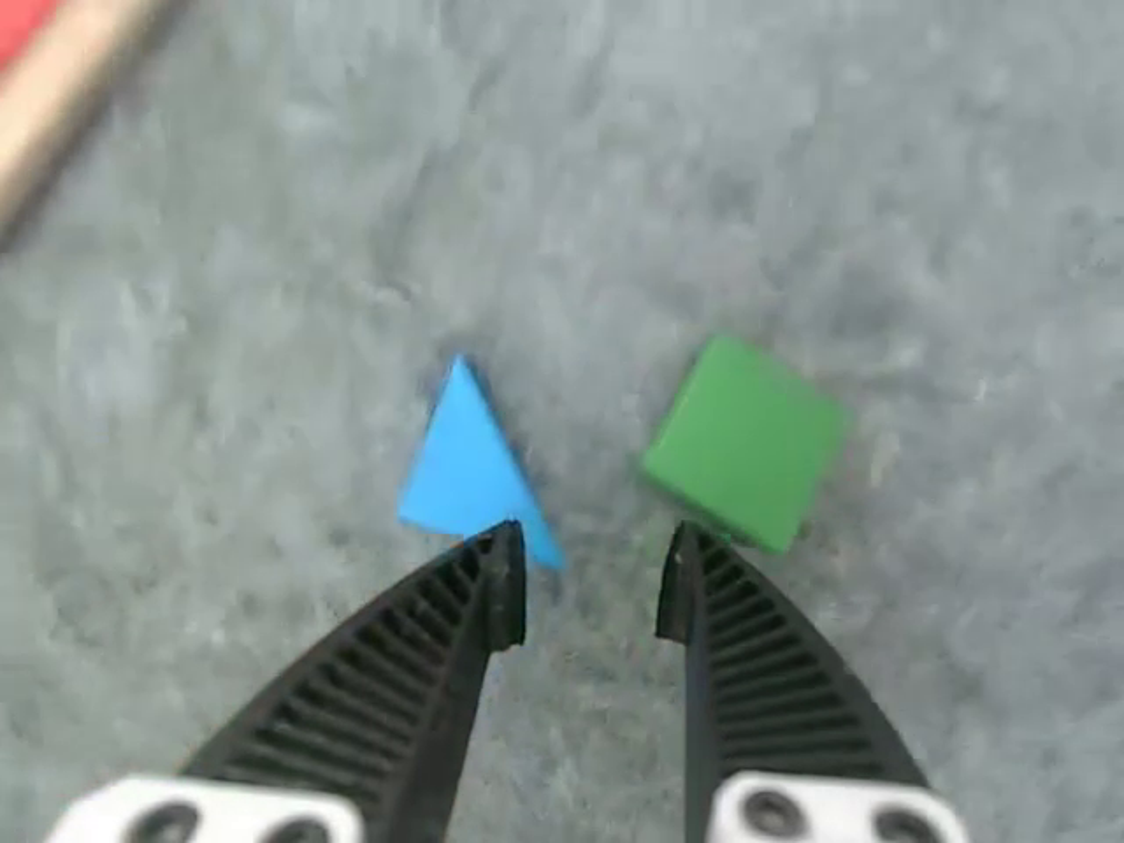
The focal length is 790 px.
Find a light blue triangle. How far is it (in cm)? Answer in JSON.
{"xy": [461, 475], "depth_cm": 15.6}
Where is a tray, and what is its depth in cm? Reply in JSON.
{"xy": [62, 79], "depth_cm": 15.3}
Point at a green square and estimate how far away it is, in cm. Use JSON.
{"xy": [745, 443], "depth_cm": 16.7}
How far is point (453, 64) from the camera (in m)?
0.174
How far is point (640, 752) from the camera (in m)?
0.165
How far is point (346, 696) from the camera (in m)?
0.089
